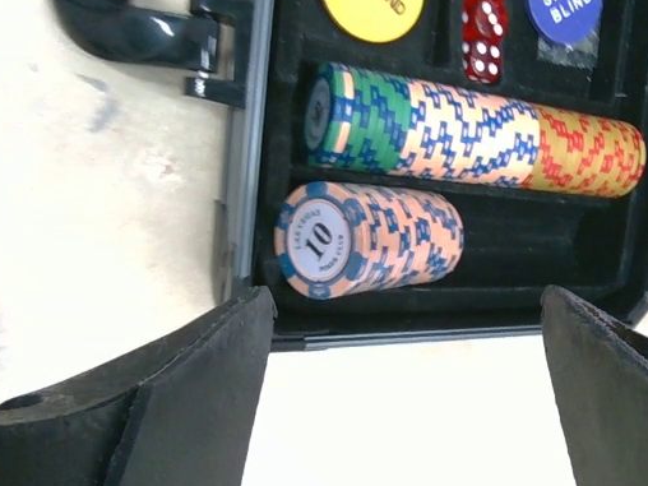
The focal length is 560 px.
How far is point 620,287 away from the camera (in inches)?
10.64

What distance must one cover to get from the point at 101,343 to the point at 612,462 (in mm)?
191

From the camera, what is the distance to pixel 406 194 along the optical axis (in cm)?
21.0

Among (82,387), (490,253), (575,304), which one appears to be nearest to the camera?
(82,387)

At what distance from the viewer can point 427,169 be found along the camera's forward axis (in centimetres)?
22.0

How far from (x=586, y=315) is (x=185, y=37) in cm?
14.7

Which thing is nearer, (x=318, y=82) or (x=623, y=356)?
(x=623, y=356)

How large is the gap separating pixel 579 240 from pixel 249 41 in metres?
0.208

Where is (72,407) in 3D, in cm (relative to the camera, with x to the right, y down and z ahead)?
(-3.1, 2.1, 7.6)

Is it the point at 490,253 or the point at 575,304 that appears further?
the point at 490,253

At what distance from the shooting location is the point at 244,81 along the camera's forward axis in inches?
7.14

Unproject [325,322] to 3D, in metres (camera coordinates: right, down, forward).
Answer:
(0.001, 0.029, 0.210)

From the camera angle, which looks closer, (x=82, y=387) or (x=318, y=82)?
(x=82, y=387)

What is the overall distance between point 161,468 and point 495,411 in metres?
0.256

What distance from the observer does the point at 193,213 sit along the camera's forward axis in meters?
0.231

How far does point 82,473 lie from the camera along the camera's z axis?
6.9 centimetres

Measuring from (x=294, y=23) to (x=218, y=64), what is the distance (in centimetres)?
2.9

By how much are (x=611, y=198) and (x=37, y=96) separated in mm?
257

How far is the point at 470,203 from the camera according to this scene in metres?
0.261

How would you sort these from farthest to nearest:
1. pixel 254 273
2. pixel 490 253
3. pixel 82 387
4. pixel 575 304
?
pixel 490 253 → pixel 254 273 → pixel 575 304 → pixel 82 387

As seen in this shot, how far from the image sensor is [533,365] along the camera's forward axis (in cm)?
31.0

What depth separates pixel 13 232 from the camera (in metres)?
0.212

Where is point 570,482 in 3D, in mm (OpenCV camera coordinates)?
(159, 155, 339)
